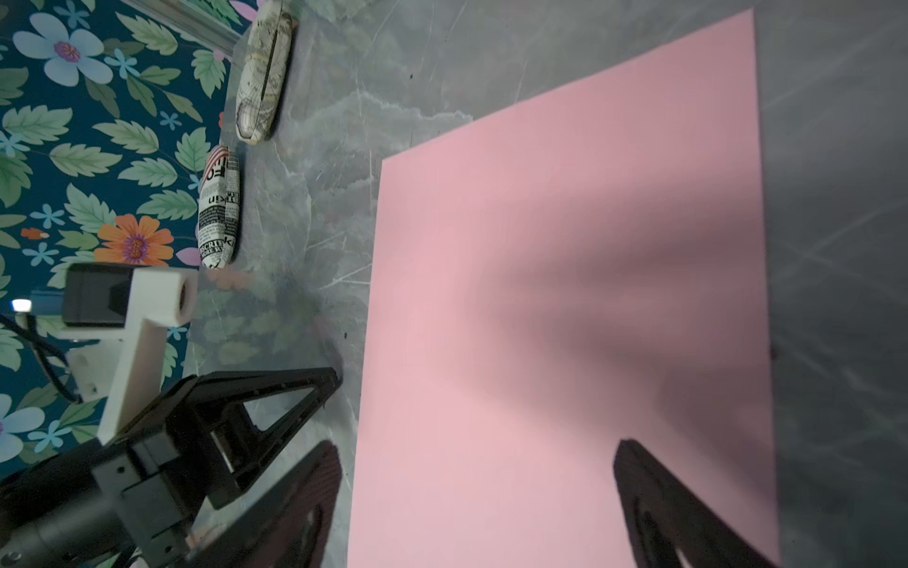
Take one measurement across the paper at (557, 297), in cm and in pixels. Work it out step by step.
Real size ~ 20.2 cm
Endpoints: (370, 306), (766, 287)
Apparent size = sqrt((766 - 370)**2 + (306 - 287)**2) = 396 px
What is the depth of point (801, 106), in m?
0.100
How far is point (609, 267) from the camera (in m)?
0.129
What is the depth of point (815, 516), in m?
0.088
